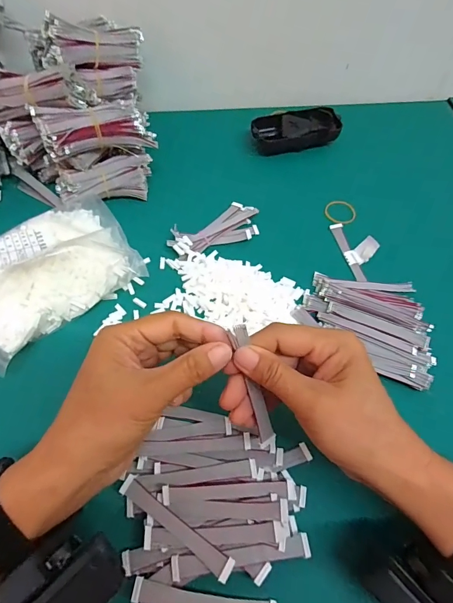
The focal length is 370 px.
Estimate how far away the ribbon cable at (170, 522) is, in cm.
24.1
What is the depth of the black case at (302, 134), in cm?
46.7
